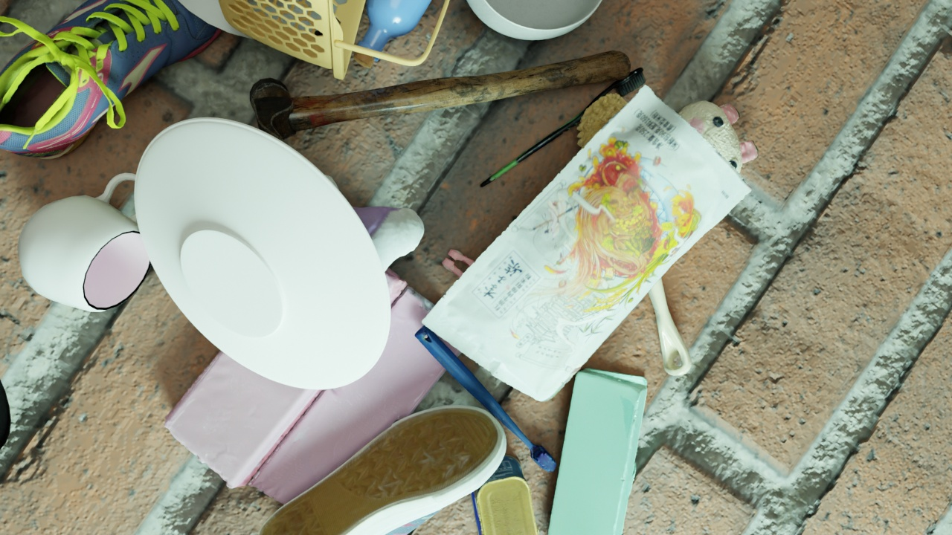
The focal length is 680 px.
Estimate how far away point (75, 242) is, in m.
0.521
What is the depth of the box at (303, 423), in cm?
60.3
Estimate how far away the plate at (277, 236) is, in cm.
49.9
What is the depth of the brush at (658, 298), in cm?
62.8
